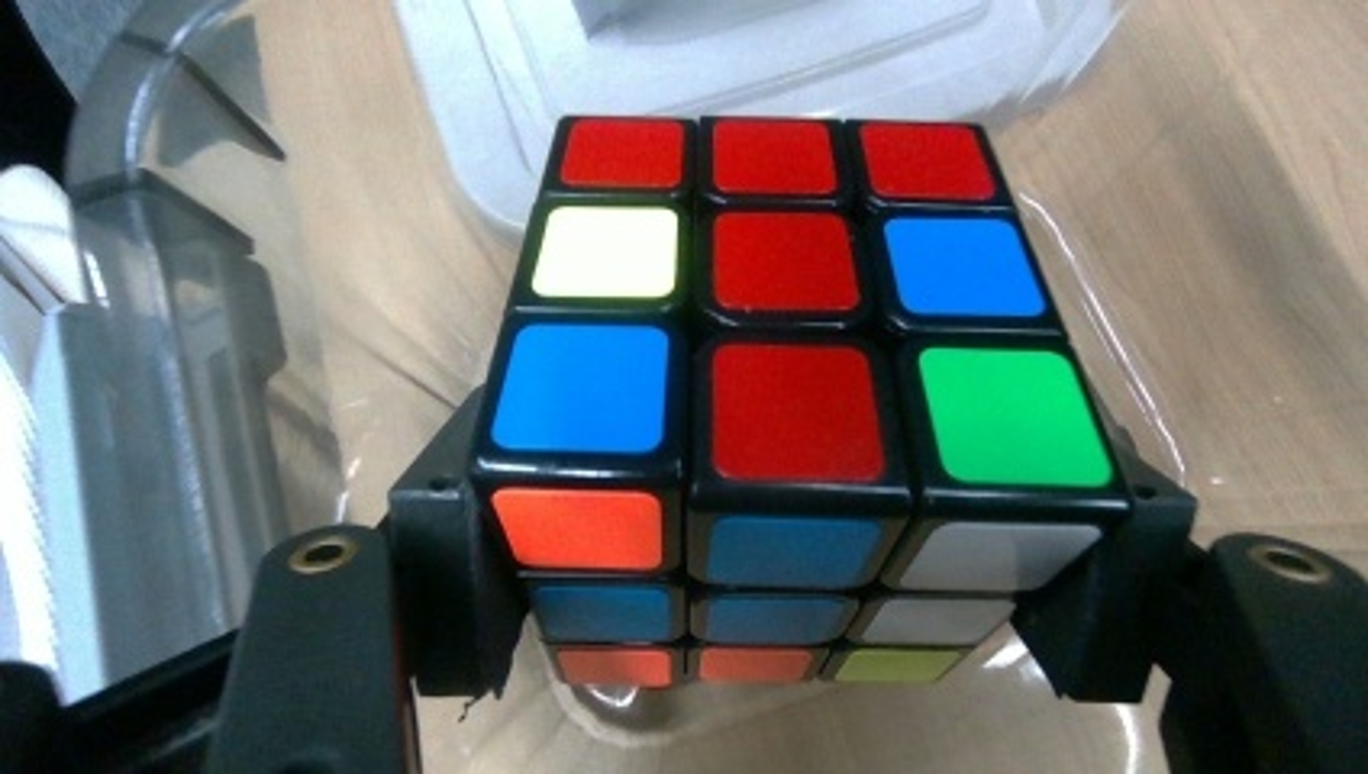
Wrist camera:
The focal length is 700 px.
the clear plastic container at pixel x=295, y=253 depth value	23 cm
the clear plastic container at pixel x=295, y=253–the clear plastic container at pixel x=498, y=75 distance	9 cm
